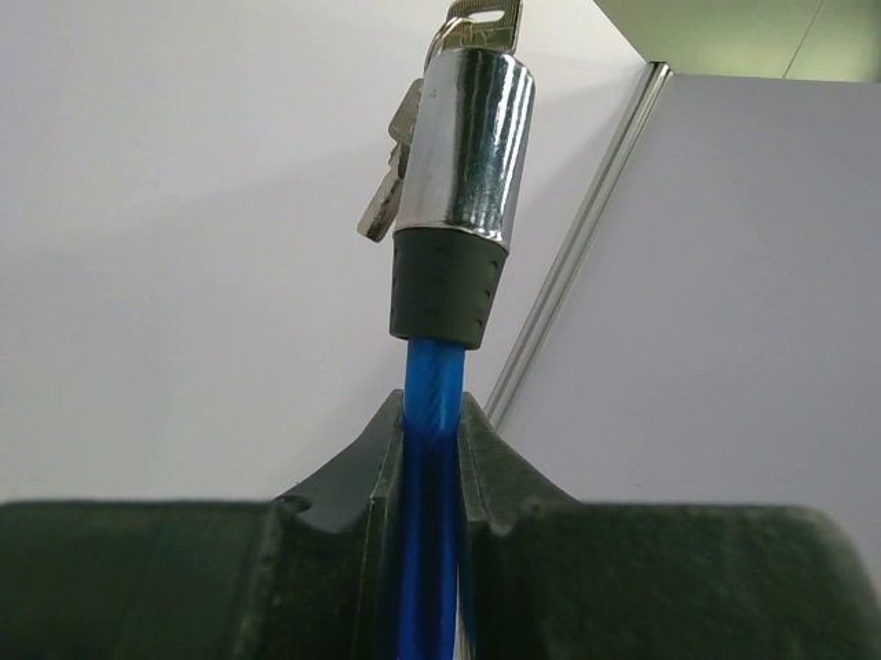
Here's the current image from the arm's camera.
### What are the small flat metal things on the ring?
Keys

### What's the grasp width for the black dimpled rubber collar at 443,282?
I'd say 2.1 cm.

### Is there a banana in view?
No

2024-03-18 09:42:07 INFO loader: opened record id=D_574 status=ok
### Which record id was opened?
D_574

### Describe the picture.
A dark gripper holds a blue cable lock upright, with its shiny metal end and keys at the top, in front of pale wall panels.

